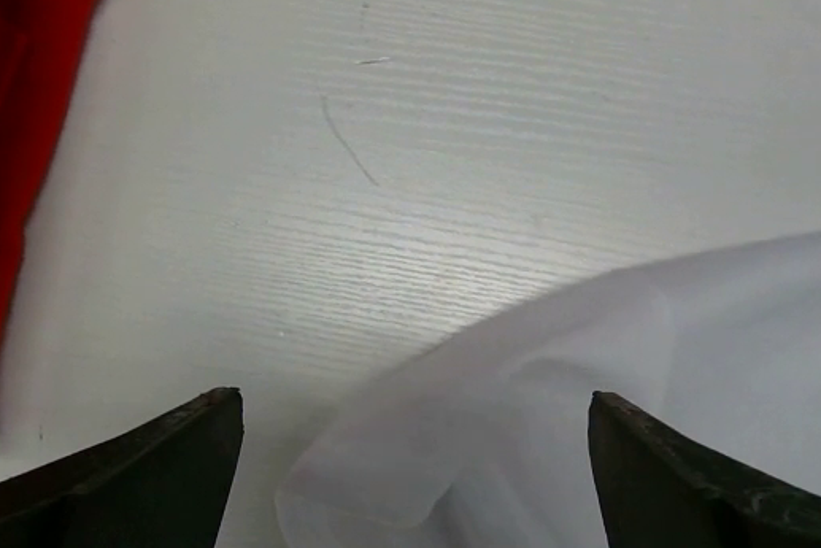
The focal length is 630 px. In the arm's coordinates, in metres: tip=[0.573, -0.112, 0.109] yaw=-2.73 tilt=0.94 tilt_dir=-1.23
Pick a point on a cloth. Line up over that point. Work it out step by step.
Cloth: at (13, 3)
Where the gripper would land: (401, 390)
Offset right in the image: about -0.128 m
Offset up in the image: about 0.128 m
Image right, in the arm's axes = (cos(yaw), sin(yaw)) = (cos(-2.73), sin(-2.73)) = (-0.916, -0.400)
Image up, in the arm's axes = (-sin(yaw), cos(yaw)) = (0.400, -0.916)
Move = offset right * image right + offset up * image up = -0.128 * (-0.916, -0.400) + 0.128 * (0.400, -0.916) = (0.168, -0.066) m
New position = tip + move = (0.573, -0.112) + (0.168, -0.066) = (0.741, -0.178) m
Distance to move = sqrt(0.168^2 + (-0.066)^2) = 0.180 m
Lined up before the move (within 0.02 m)? 0.180 >= 0.02, so no
